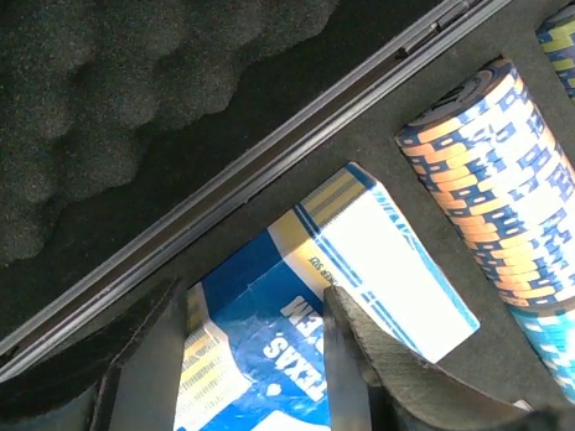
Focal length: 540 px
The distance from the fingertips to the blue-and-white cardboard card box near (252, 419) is 3.8 cm.
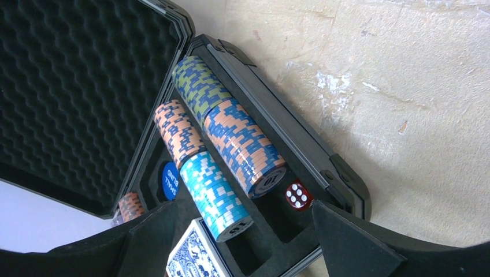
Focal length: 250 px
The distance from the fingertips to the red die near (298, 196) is 4.1 cm.
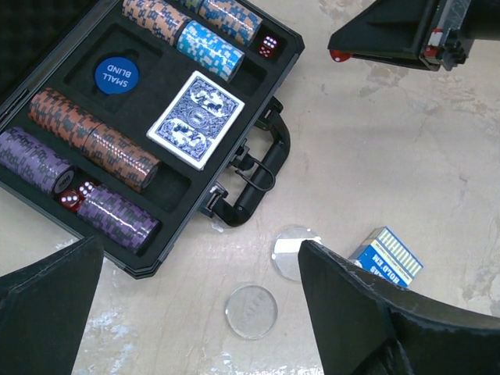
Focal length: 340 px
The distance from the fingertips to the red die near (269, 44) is 32.7 cm.
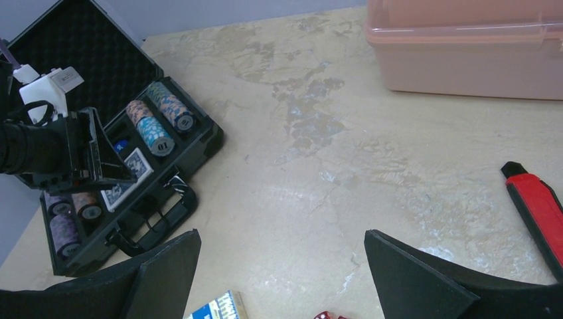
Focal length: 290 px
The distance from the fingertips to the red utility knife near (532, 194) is 28.1 cm.
